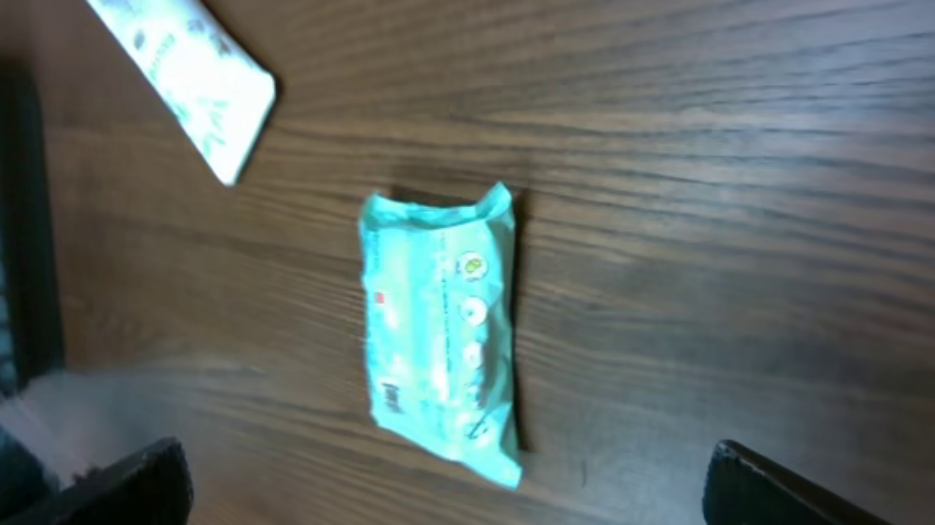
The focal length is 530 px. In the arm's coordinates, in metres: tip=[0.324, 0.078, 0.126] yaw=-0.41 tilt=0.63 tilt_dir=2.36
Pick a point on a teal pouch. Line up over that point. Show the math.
Teal pouch: at (437, 250)
Going straight down, the gripper lands at: (639, 308)
Offset right in the image ≈ -0.071 m
Offset up in the image ≈ 0.018 m
Image right, in the arm's axes = (cos(yaw), sin(yaw)) = (cos(-0.41), sin(-0.41)) = (0.917, -0.399)
Image up, in the arm's axes = (-sin(yaw), cos(yaw)) = (0.399, 0.917)
Move = offset right * image right + offset up * image up = -0.071 * (0.917, -0.399) + 0.018 * (0.399, 0.917) = (-0.058, 0.045) m
Target = tip + move = (0.324, 0.078) + (-0.058, 0.045) = (0.266, 0.123) m
Distance to move = sqrt((-0.058)^2 + 0.045^2) = 0.073 m
Lined up before moving (within 0.02 m)? 0.073 >= 0.02, so no
